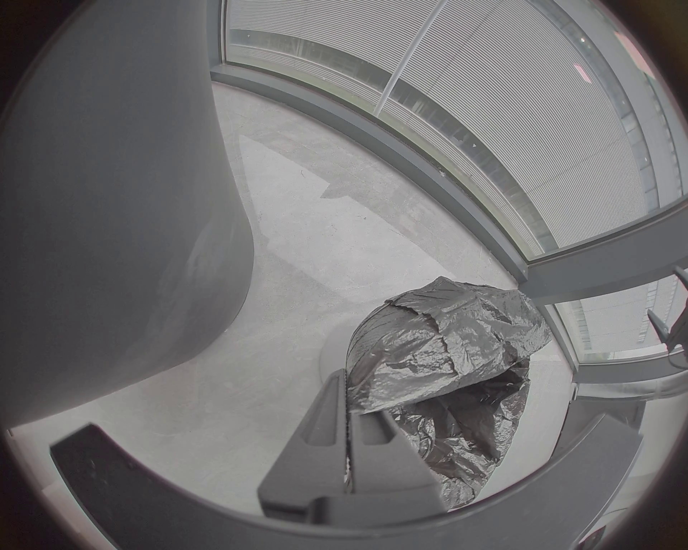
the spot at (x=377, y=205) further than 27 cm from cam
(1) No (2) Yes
2

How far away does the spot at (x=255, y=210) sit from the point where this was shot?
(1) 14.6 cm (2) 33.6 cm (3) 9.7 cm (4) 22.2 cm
2

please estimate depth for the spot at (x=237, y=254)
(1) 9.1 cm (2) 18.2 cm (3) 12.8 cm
2

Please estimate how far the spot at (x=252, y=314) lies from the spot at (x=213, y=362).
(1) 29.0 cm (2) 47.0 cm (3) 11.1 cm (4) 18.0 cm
3

